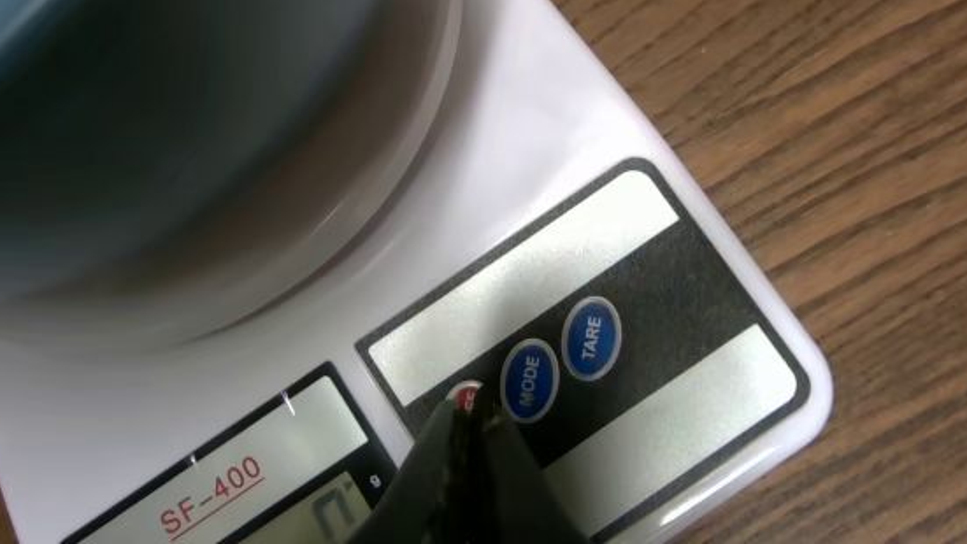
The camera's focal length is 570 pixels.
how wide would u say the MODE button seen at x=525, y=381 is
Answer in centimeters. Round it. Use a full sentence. From the image, the width of the MODE button seen at x=525, y=381 is estimated at 1cm.
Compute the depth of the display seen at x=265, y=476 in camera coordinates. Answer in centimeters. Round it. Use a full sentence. The distance from the camera to the display seen at x=265, y=476 is 11cm.
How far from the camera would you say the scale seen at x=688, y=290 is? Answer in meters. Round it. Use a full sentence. In camera coordinates, the scale seen at x=688, y=290 has a depth of 0.11m.
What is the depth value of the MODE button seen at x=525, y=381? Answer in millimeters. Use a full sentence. In this image, the depth of the MODE button seen at x=525, y=381 is roughly 108mm.
